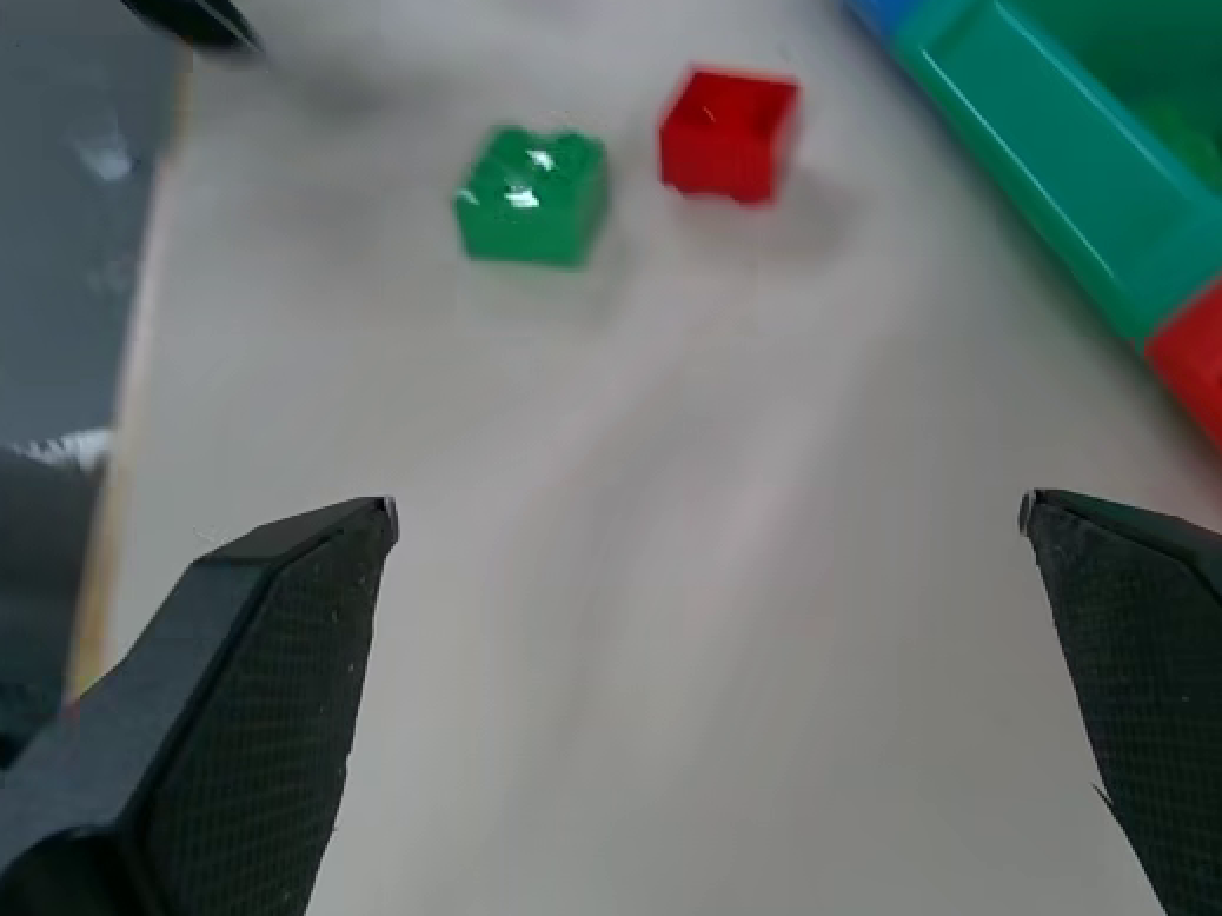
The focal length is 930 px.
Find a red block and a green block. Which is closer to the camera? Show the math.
Red block: pixel (733, 121), depth ≈ 25.3 cm
Green block: pixel (533, 196), depth ≈ 23.0 cm
Compare the depths: 23.0 < 25.3
Answer: green block
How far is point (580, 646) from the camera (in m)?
0.183
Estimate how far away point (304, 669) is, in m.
0.076
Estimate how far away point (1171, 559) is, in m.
0.076
